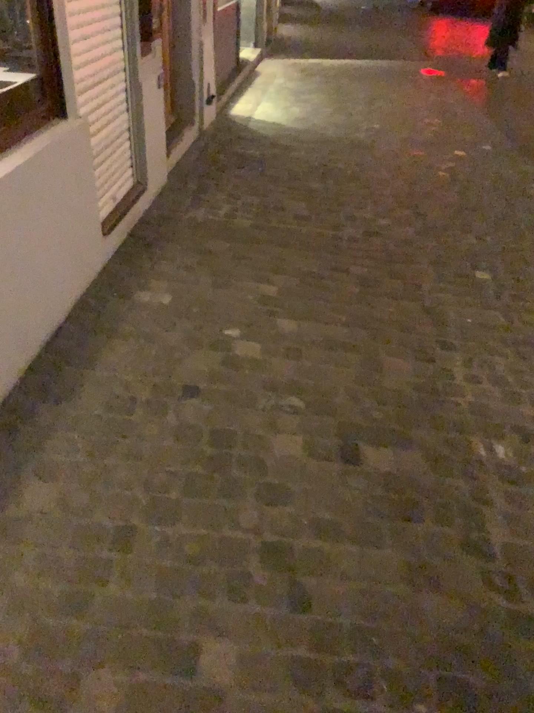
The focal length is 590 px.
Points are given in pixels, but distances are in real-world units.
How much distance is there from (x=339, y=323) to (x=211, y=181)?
1.84 m

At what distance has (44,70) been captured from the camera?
7.34 feet

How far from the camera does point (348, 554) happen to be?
1.54m

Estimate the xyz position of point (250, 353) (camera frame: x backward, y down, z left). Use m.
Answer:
(-2.28, 0.02, 0.06)

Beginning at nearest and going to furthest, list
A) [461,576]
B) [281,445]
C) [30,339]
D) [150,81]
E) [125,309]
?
1. [461,576]
2. [281,445]
3. [30,339]
4. [125,309]
5. [150,81]

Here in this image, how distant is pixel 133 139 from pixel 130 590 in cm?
248

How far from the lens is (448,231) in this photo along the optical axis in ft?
11.8

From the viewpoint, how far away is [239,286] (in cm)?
274

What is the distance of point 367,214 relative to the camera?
369 centimetres

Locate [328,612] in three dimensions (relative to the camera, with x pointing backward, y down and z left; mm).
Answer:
(-1395, 628, -148)

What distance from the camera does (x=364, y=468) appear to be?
71.6 inches

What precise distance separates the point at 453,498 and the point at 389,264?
5.36ft

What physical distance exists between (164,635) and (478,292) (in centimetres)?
226

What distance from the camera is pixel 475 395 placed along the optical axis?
2191mm

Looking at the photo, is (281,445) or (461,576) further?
(281,445)

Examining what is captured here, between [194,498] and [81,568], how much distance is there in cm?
35

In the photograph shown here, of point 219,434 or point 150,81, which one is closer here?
point 219,434

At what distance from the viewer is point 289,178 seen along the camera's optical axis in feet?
13.5

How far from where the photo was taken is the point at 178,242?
10.1 ft

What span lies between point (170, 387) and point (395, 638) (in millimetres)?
1081

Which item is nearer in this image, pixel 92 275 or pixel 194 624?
pixel 194 624

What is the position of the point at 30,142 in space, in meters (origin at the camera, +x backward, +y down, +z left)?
(-1.99, -0.70, 0.80)

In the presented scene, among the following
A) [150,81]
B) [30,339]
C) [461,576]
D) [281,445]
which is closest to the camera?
[461,576]
